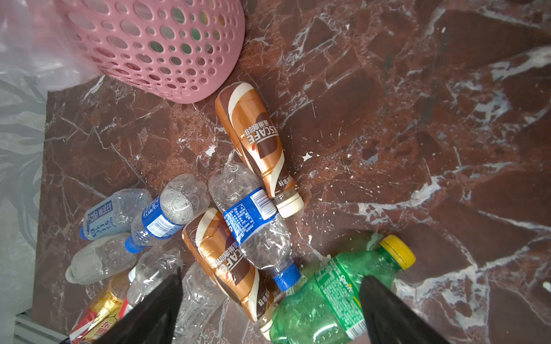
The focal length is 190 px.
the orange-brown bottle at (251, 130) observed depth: 225 millimetres
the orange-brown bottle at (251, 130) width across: 52 millimetres
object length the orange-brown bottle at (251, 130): 162 millimetres
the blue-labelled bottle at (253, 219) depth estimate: 236 millimetres
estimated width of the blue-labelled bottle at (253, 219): 59 millimetres
